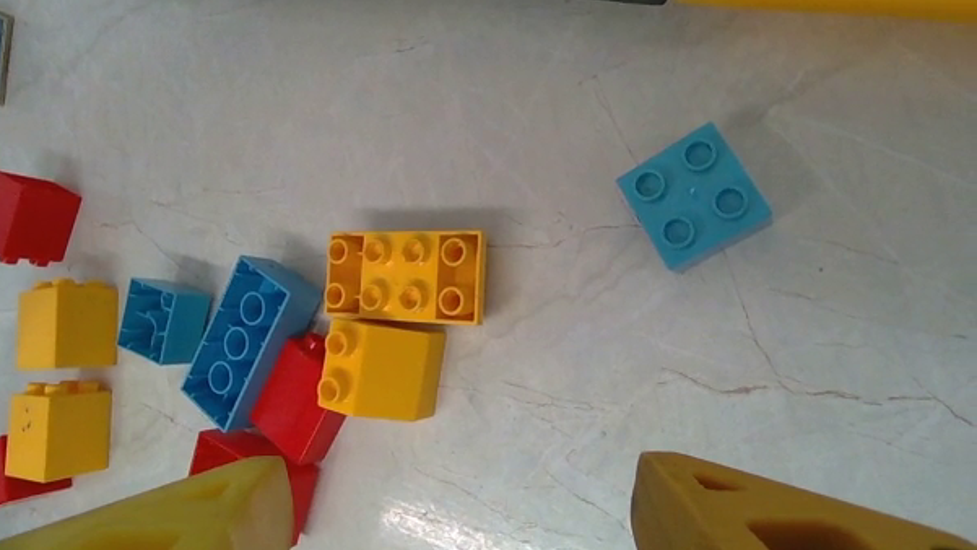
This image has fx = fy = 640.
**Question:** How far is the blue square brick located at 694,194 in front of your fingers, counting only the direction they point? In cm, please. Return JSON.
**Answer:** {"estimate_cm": 10.2}

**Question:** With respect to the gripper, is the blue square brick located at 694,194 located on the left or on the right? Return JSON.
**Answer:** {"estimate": "right"}

